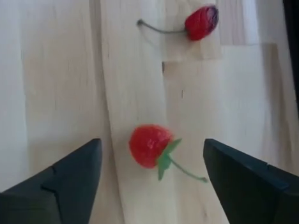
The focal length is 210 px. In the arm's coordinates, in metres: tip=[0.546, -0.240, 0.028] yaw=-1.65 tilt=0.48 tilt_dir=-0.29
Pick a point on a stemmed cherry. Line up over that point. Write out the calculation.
Stemmed cherry: pixel (200, 22)
Spot straight below the gripper: (157, 146)
Gap right in the image ≈ 0.028 m
Gap up in the image ≈ 0.076 m
Image right, in the arm's axes = (cos(yaw), sin(yaw)) = (cos(-1.65), sin(-1.65)) = (-0.079, -0.997)
Image up, in the arm's axes = (-sin(yaw), cos(yaw)) = (0.997, -0.079)
Move = gap right × image right + gap up × image up = 0.028 × (-0.079, -0.997) + 0.076 × (0.997, -0.079) = (0.074, -0.034) m
New position = tip + move = (0.546, -0.240) + (0.074, -0.034) = (0.620, -0.274) m
Distance to move = √(0.074² + (-0.034)²) = 0.081 m
Lined up before moving (within 0.02 m)? 0.081 ≥ 0.02, so no
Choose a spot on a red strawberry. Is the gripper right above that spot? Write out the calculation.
Red strawberry: pixel (149, 146)
Spot straight below the gripper: (157, 146)
Gap right in the image ≈ -0.004 m
Gap up in the image ≈ 0.001 m
Image right, in the arm's axes = (cos(yaw), sin(yaw)) = (cos(-1.65), sin(-1.65)) = (-0.079, -0.997)
Image up, in the arm's axes = (-sin(yaw), cos(yaw)) = (0.997, -0.079)
Move = gap right × image right + gap up × image up = -0.004 × (-0.079, -0.997) + 0.001 × (0.997, -0.079) = (0.001, 0.004) m
New position = tip + move = (0.546, -0.240) + (0.001, 0.004) = (0.547, -0.236) m
Distance to move = √(0.001² + 0.004²) = 0.004 m
Lined up (within 0.02 m)? 0.004 < 0.02, so yes
